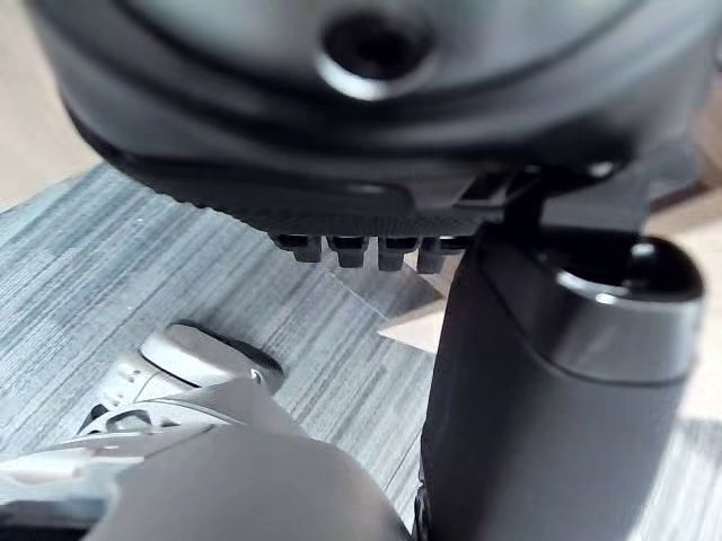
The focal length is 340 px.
The nearer to the camera, of pixel column 223, row 459 and pixel column 43, row 375, is pixel column 223, row 459.
From the lens, pixel column 616, row 358 is about 0.04 m away.
From the camera's viewpoint, the farther of pixel column 672, row 187 and pixel column 345, row 504 is pixel column 345, row 504.
